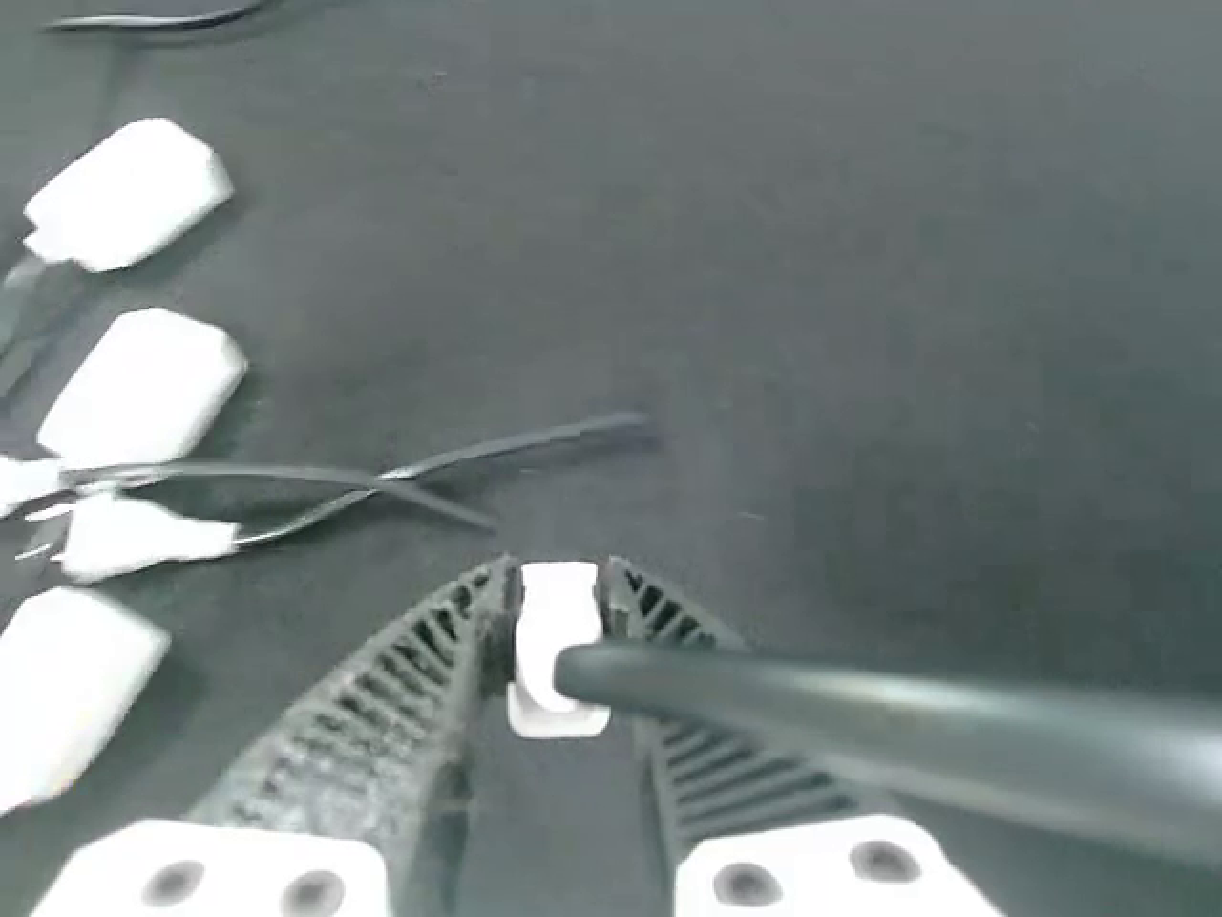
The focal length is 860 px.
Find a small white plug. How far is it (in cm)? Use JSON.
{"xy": [121, 533], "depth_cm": 24.2}
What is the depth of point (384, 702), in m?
0.10
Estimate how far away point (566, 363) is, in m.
0.27
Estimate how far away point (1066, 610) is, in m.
0.23
